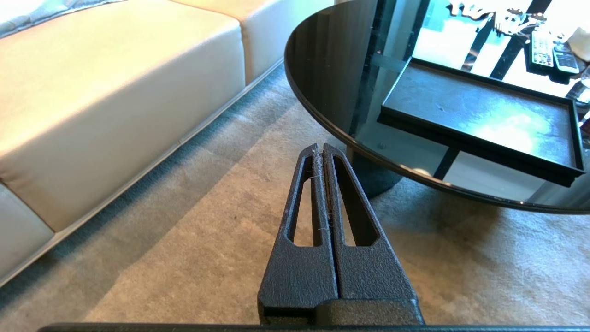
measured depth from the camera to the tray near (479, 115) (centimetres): 61
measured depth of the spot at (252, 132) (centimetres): 126
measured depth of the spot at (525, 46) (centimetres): 85
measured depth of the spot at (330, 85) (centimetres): 68
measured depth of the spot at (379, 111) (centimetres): 62
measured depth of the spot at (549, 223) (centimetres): 97
